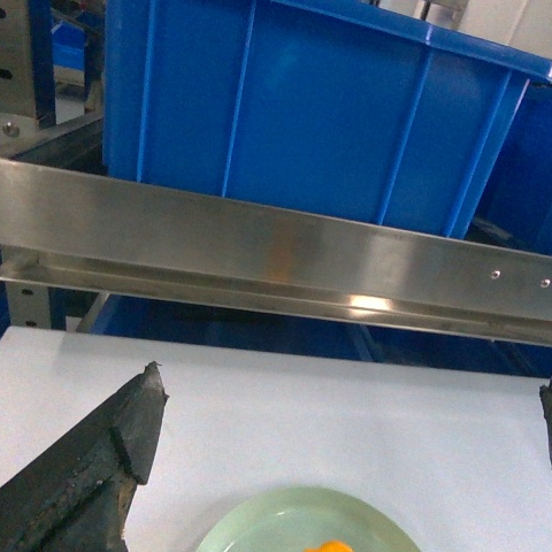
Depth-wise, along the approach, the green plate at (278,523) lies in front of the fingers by 5.0 in.
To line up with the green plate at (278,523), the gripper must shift left.
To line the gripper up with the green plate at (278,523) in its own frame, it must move 10.0 in down.
